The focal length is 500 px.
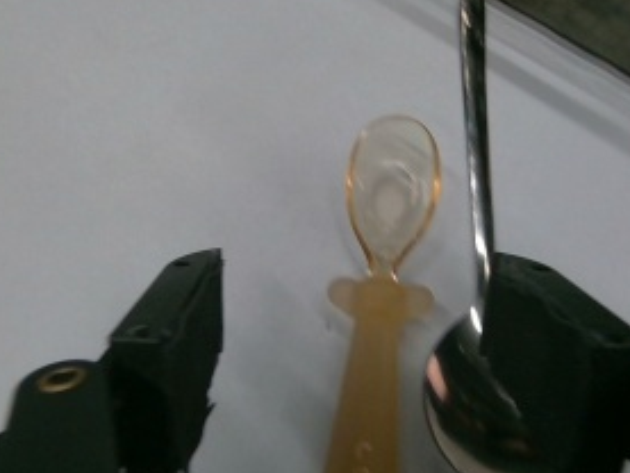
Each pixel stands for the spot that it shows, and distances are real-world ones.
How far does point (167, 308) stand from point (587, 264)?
123mm

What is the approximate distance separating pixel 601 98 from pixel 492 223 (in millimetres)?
71

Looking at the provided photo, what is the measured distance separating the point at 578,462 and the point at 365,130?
4.74 inches

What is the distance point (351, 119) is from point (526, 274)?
9.8 cm

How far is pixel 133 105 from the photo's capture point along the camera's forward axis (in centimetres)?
17.3

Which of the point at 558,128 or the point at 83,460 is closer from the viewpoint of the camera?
the point at 83,460

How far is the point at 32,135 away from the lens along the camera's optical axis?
0.17 metres

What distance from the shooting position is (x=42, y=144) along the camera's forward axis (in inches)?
6.45

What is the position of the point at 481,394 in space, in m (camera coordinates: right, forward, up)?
(0.038, 0.114, -0.037)

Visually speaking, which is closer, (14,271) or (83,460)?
(83,460)

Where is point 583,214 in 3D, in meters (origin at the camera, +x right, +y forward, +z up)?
(0.082, 0.153, 0.007)

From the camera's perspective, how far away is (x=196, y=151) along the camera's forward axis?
0.16 m

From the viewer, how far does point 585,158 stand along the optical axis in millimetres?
164

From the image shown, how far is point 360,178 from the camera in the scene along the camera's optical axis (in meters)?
0.16

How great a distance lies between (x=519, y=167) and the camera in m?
0.16

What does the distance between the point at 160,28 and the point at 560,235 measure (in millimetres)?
162

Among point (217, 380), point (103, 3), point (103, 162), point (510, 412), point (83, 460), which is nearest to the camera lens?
point (83, 460)

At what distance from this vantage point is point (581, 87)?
180 millimetres

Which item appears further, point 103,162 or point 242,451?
point 103,162

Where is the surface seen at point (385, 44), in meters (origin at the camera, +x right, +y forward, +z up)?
(0.027, 0.189, 0.073)

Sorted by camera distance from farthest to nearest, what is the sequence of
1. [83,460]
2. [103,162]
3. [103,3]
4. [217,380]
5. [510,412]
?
1. [103,3]
2. [103,162]
3. [217,380]
4. [510,412]
5. [83,460]

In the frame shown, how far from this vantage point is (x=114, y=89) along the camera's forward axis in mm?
176
